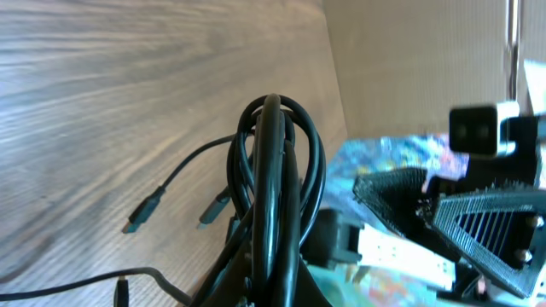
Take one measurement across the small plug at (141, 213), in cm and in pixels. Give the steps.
Physical size ~ 6.4 cm
Endpoints: (125, 233), (163, 188)
Size in the image = sqrt((163 - 125)**2 + (233 - 188)**2) = 59 px
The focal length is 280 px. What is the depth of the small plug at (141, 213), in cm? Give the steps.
Depth = focal length * physical size / size in the image = 280 * 6.4 / 59 = 30.4 cm
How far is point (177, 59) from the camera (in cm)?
36.8
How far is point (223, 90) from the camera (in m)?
0.44
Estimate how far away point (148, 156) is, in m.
0.33
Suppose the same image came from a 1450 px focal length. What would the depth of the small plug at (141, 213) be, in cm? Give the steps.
Depth = focal length * physical size / size in the image = 1450 * 6.4 / 59 = 157.3 cm
